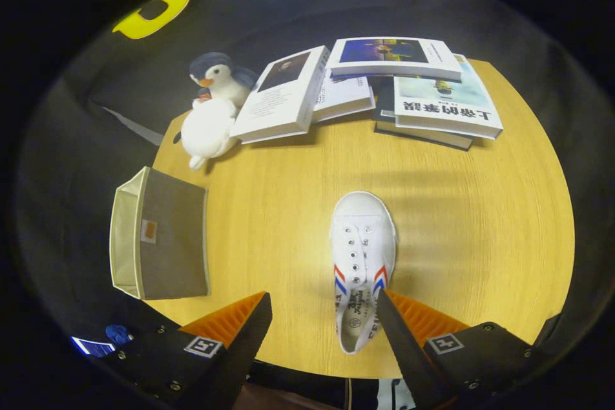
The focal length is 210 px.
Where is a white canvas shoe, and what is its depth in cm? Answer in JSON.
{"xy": [364, 258], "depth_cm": 25.6}
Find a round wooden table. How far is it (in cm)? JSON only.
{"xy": [474, 229], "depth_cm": 26.8}
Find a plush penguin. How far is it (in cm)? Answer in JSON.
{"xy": [214, 103], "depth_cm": 36.0}
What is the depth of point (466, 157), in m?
0.29
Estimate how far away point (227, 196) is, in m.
0.42
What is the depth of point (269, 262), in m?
0.36
